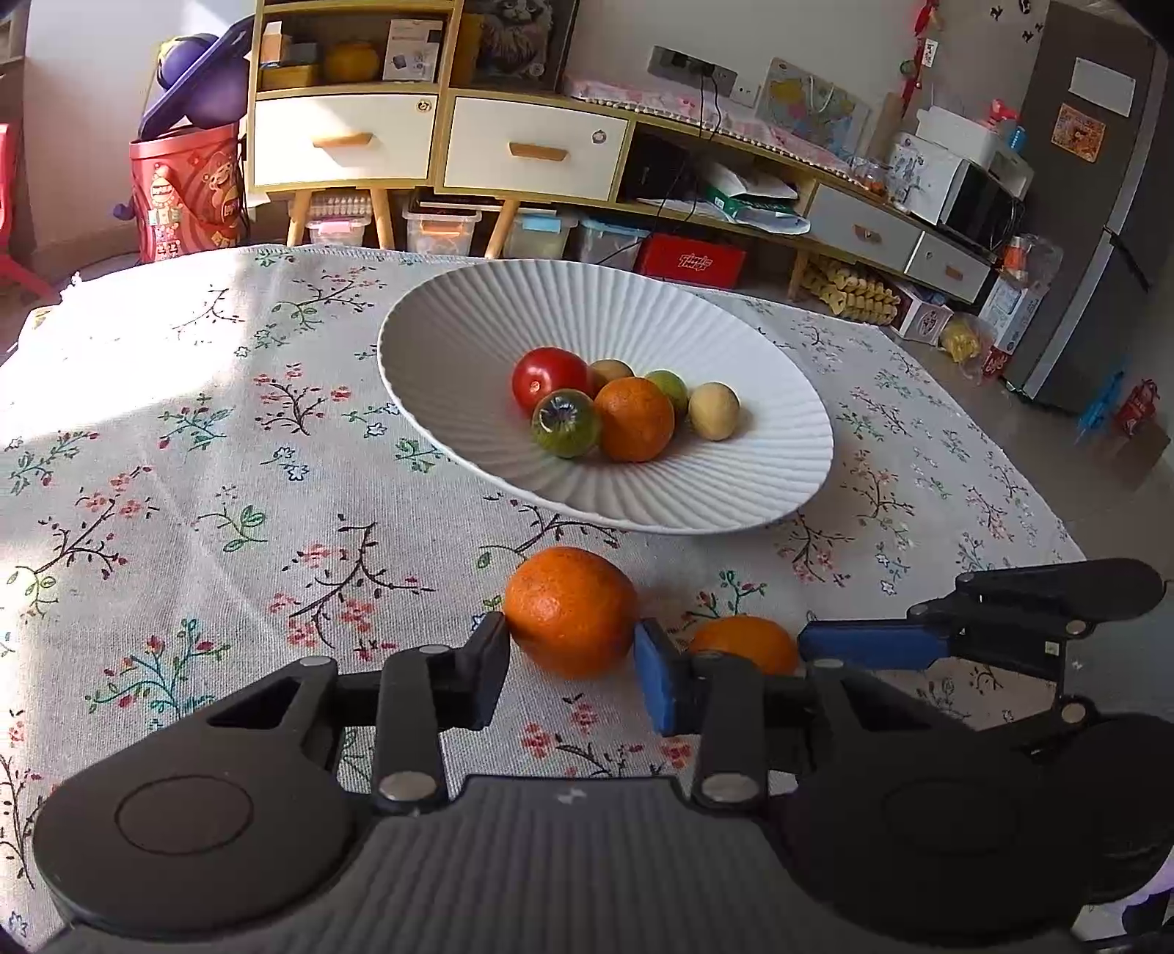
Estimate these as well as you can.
please estimate depth for the red bucket at pixel (189, 187)
Give it in cm. No need to be exact.
Answer:
75 cm.
Let's figure out how wide the large orange at pixel (569, 607) is. Give it in cm. No need to be exact.
Answer:
4 cm.
which one is more distant the large orange at pixel (569, 607) or the red tomato
Answer:
The red tomato.
